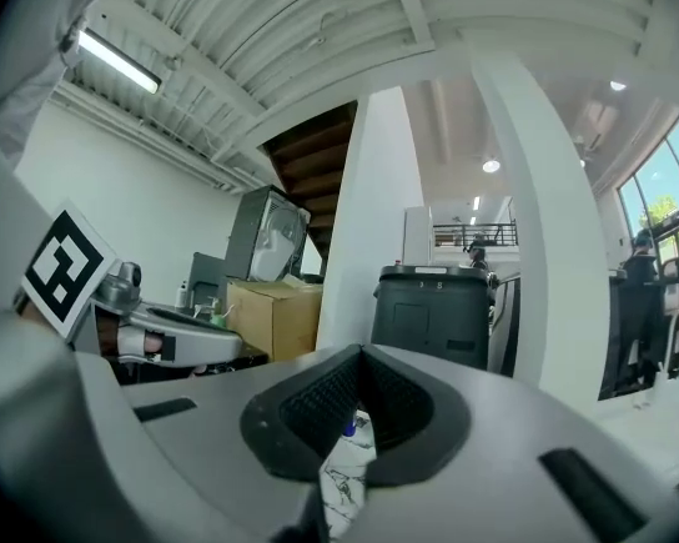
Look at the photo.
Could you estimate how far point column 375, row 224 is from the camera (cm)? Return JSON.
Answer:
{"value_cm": 124.9}
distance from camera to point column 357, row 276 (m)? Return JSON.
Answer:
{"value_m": 1.067}
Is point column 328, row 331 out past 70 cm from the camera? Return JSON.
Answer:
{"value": true}
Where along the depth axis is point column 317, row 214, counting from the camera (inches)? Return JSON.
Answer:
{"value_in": 101.1}
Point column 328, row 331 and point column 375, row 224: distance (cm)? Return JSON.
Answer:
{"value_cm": 76.9}
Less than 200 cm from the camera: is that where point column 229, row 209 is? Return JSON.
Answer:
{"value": false}
